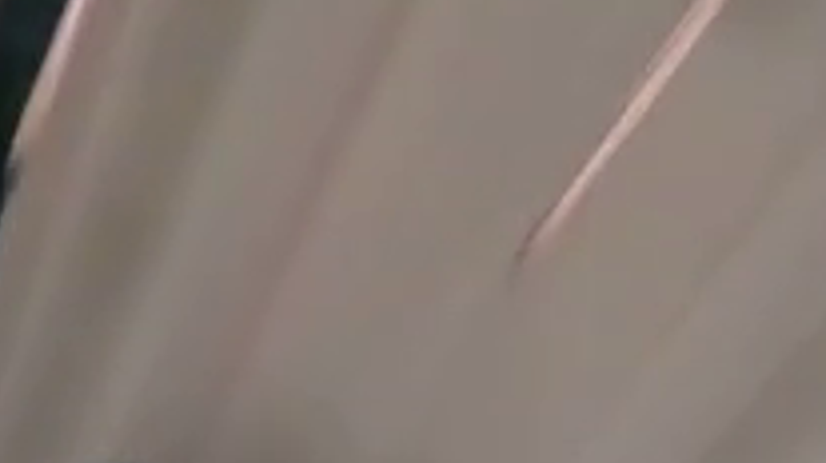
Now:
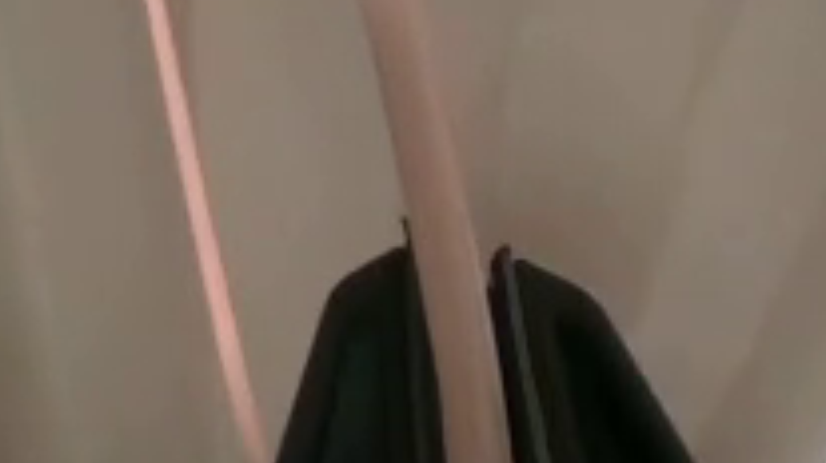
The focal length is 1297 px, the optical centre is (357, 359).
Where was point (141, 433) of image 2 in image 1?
[158, 384]
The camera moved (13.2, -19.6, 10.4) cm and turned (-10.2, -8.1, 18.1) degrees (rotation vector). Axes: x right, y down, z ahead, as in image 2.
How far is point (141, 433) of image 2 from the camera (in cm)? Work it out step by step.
In image 1: (158, 384)
Lens distortion: small
Corrected for the turn = (158, 384) rotated by (10.2, 8.1, -18.1) degrees = (321, 188)
Parallax in y = 188 − 433 = -245 px
Pixels from centre = 188 − 359 = -171 px
Depth = (focal length × move down − pixels from centre × move ahead) ÷ parallax = (1297 × (-19.6) − (-171) × 10.4) ÷ (-245) = (-25421.2 − (-1778.4)) ÷ (-245) = -23642.8 ÷ (-245) = 96.5 cm
